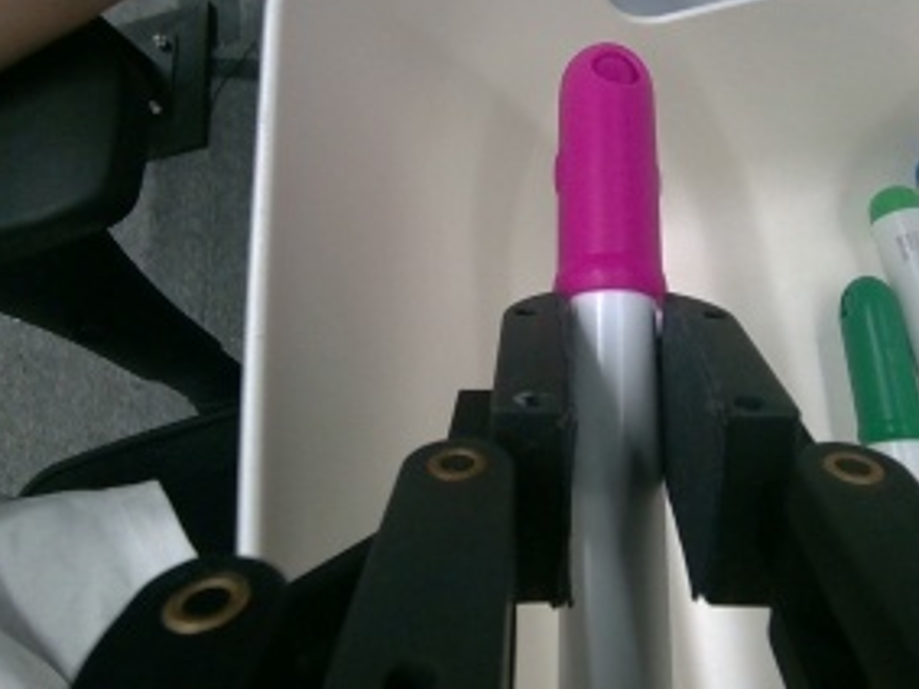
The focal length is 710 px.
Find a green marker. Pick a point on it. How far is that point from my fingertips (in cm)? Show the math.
Where the fingertips would meet: pixel (597, 340), depth: about 11.2 cm
Green marker: pixel (894, 430), depth: about 17.9 cm
Forward = object depth - fingertip depth = 17.9 - 11.2 = 6.7 cm
Right of the fingertips: about 8.1 cm
Down from the fingertips: about 2.7 cm
Total distance = sqrt(forward^2 + right^2 + down^2) = sqrt(6.7^2 + 8.1^2 + 2.7^2) = 10.9 cm
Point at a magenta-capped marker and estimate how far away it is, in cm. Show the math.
Location: (605, 151)
Edges: (556, 170), (657, 170)
Size in pixels = 657 - 556 = 101 px
Physical size: about 1.8 cm
Distance = focal length * physical size / size in pixels = 710 * 1.8 / 101 = 12.7 cm
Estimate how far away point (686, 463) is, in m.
0.086
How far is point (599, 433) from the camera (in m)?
0.095
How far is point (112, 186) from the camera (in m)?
0.260
